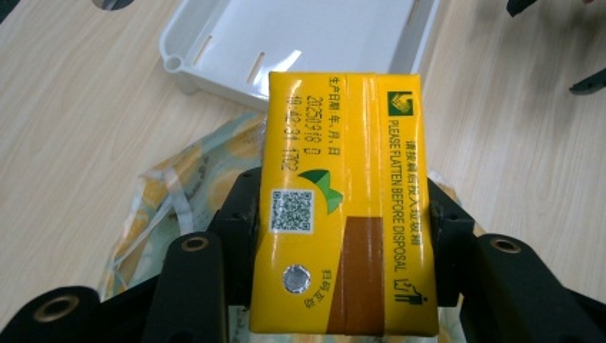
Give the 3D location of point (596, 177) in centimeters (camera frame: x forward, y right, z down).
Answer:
(25.7, 24.4, 0.5)

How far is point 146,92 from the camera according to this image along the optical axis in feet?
0.93

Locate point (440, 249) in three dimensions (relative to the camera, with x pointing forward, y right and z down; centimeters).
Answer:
(7.3, 3.3, 1.8)

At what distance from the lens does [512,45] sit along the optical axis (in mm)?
292

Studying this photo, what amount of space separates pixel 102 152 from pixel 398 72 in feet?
0.88

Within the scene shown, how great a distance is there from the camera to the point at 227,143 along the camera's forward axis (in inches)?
7.43

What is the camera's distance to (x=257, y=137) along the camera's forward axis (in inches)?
7.70

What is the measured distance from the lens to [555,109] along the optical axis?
274 millimetres

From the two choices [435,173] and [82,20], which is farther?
[82,20]

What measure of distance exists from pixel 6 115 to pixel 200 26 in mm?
192

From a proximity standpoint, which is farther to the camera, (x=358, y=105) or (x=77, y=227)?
(x=77, y=227)

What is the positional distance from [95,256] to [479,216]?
30.9 cm

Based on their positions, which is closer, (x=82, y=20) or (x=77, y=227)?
(x=77, y=227)

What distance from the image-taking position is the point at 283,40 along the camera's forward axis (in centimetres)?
29.5

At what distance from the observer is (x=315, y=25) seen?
30.0cm

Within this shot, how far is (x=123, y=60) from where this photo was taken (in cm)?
29.5

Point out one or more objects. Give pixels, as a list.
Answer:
- yellow drink carton (343, 200)
